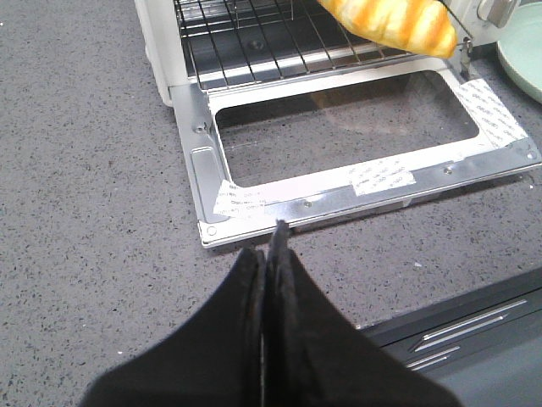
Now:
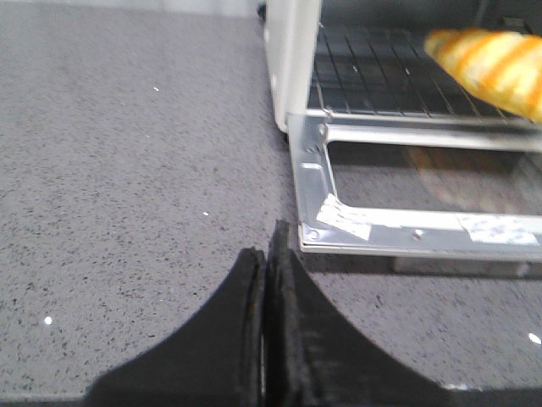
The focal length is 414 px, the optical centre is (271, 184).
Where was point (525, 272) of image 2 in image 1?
[409, 203]
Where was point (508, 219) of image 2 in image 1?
[390, 160]
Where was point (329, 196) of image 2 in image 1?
[223, 182]
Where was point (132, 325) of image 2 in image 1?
[62, 358]
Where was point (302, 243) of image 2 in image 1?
[203, 242]
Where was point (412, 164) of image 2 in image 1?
[308, 105]
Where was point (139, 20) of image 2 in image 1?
out of view
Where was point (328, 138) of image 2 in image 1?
[215, 109]
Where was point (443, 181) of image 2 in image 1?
[337, 117]
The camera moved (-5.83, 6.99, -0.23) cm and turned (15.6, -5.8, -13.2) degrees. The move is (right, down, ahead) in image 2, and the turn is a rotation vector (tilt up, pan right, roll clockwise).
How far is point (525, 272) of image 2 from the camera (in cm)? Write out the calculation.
Match in image 1: (409, 203)
Lens distortion: small
Corrected for the turn = (409, 203) rotated by (-15.6, 5.8, 13.2) degrees = (445, 363)
Disparity in y = 363 − 272 = 91 px
Pixels from centre = 363 − 184 = 179 px
Depth = (focal length × move down − pixels from centre × move ahead) ÷ disparity = (414 × 6.99 − 179 × (-0.23)) ÷ 91 = (2893.86 − (-41.17)) ÷ 91 = 2935.03 ÷ 91 = 32.3 cm
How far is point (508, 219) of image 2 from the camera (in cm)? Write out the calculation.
Match in image 1: (390, 160)
Lens distortion: small
Corrected for the turn = (390, 160) rotated by (-15.6, 5.8, 13.2) degrees = (430, 310)
Disparity in y = 310 − 219 = 91 px
Pixels from centre = 310 − 184 = 126 px
Depth = (focal length × move down − pixels from centre × move ahead) ÷ disparity = (414 × 6.99 − 126 × (-0.23)) ÷ 91 = (2893.86 − (-28.98)) ÷ 91 = 2922.84 ÷ 91 = 32.1 cm
